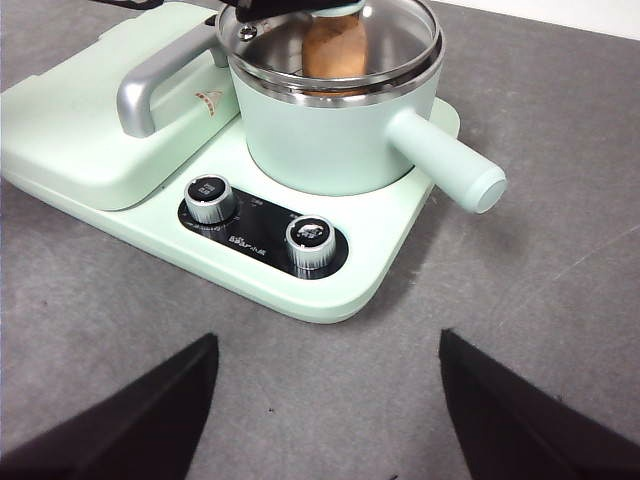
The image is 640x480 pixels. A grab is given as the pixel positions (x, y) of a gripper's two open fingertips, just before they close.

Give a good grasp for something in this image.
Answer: [[183, 183], [244, 227]]

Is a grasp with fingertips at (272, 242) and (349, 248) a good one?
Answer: Yes

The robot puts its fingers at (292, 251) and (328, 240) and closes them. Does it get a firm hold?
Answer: No

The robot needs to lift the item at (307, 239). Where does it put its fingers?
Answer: [[272, 249], [349, 244]]

